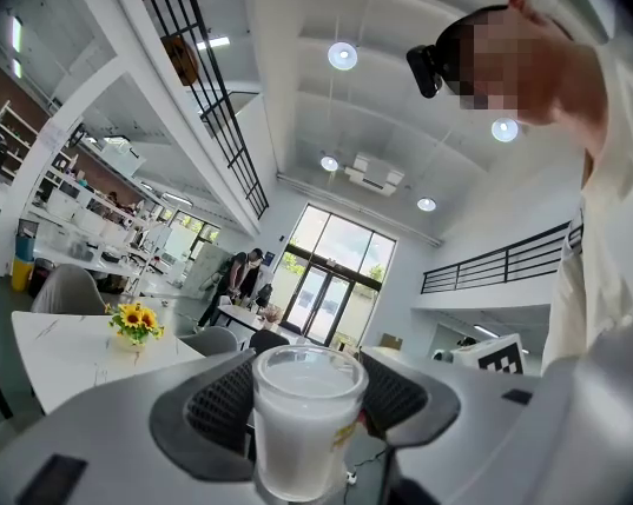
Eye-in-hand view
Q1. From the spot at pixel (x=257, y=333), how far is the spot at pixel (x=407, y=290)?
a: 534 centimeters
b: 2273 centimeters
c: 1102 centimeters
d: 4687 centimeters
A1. a

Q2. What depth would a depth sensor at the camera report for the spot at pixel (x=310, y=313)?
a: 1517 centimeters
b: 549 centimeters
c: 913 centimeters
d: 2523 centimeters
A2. b

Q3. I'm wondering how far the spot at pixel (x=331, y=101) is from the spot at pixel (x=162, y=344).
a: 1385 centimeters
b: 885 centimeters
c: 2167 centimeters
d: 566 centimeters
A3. d

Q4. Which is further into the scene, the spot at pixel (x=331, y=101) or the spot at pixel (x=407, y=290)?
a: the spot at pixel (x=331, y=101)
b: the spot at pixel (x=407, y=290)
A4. b

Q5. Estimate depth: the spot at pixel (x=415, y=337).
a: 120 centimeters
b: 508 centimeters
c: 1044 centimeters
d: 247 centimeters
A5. b

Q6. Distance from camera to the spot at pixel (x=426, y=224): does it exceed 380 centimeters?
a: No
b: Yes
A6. b

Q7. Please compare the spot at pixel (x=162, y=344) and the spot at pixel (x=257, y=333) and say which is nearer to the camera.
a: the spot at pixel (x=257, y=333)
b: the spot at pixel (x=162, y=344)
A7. b

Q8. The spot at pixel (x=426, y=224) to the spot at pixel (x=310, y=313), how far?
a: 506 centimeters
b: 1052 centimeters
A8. a

